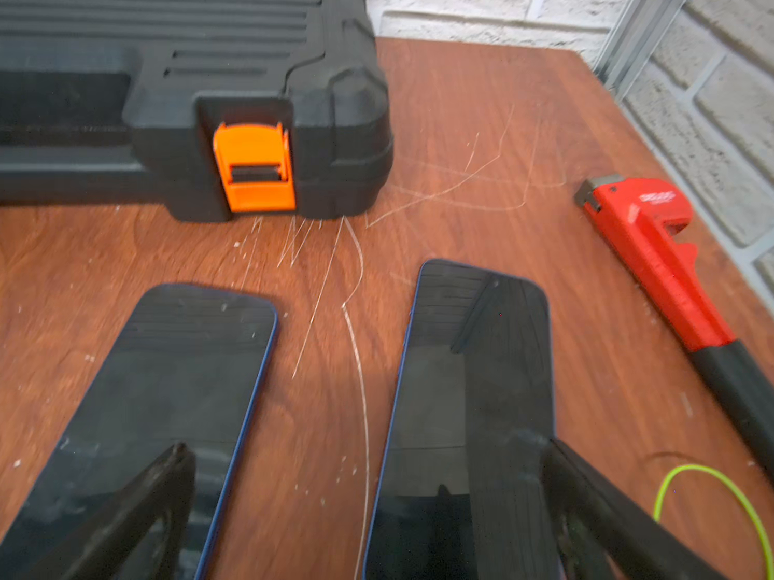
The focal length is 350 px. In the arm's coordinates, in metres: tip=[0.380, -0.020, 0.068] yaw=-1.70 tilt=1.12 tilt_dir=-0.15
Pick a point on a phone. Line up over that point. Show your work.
Phone: pixel (121, 509)
Spot straight below the gripper: (365, 489)
Offset right in the image ≈ -0.046 m
Offset up in the image ≈ -0.013 m
Image right, in the arm's axes = (cos(yaw), sin(yaw)) = (cos(-1.70), sin(-1.70)) = (-0.129, -0.992)
Image up, in the arm's axes = (-sin(yaw), cos(yaw)) = (0.992, -0.129)
Move = offset right × image right + offset up × image up = -0.046 × (-0.129, -0.992) + (-0.013) × (0.992, -0.129) = (-0.007, 0.047) m
Target = tip + move = (0.380, -0.020) + (-0.007, 0.047) = (0.373, 0.027) m
Distance to move = √((-0.007)² + 0.047²) = 0.048 m
Lined up before the move (within 0.02 m)? 0.048 ≥ 0.02, so no
